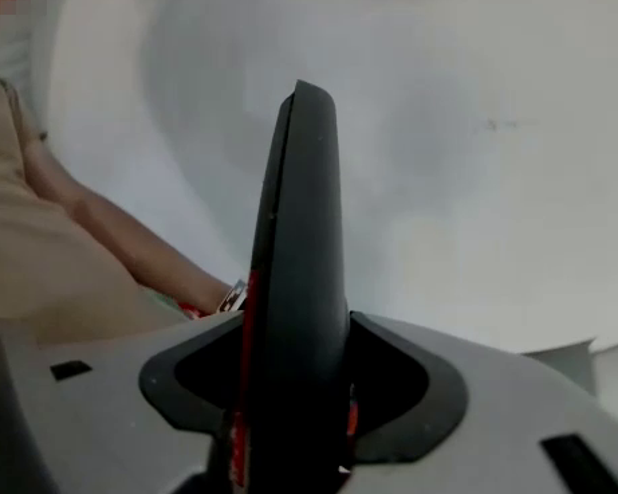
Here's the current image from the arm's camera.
Depth estimate for pixel (x=248, y=192), please.
A. 27 cm B. 50 cm
B
Depth estimate for pixel (x=425, y=297), please.
A. 55 cm B. 28 cm C. 77 cm D. 39 cm
A
Depth estimate for pixel (x=350, y=43), please.
A. 10 cm B. 5 cm C. 20 cm D. 43 cm
C
How far is pixel (x=441, y=238) from me, looking through this camera?
A. 39 cm B. 8 cm C. 13 cm D. 23 cm
A
